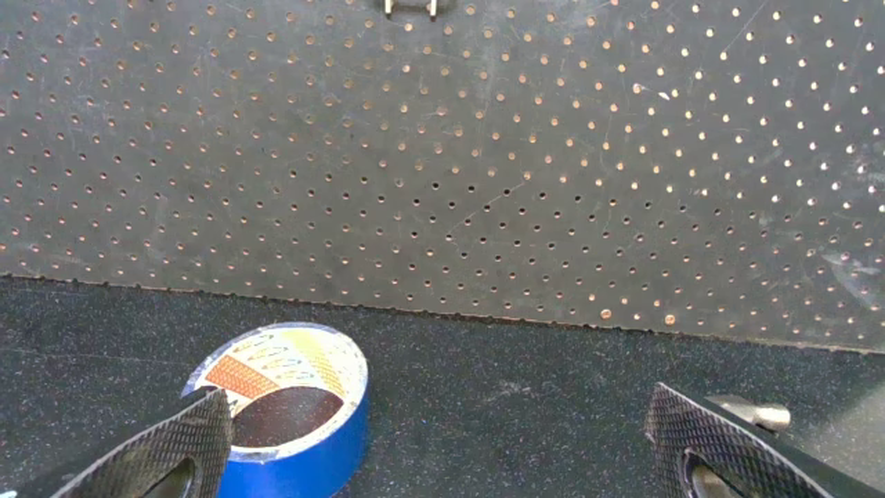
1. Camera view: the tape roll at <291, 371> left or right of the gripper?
Left.
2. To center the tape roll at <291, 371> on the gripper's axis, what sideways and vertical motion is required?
Left by 9.5 cm, down by 12.4 cm.
